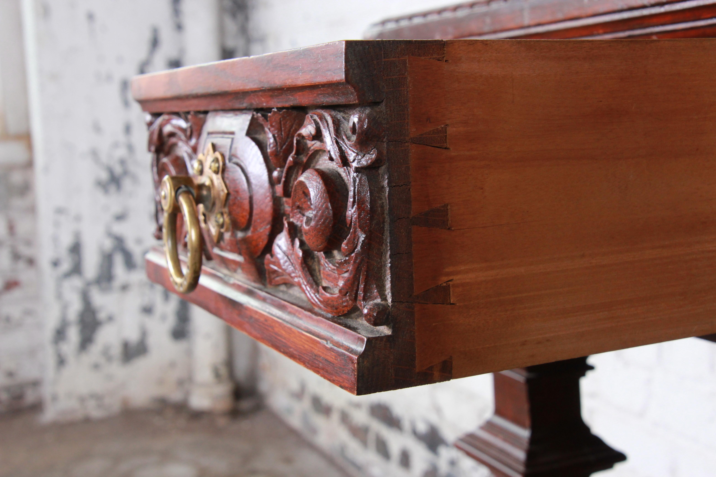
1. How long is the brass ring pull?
around 0.053 meters
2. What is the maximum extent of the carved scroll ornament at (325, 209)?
around 0.076 meters
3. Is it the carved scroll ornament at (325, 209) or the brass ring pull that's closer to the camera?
the carved scroll ornament
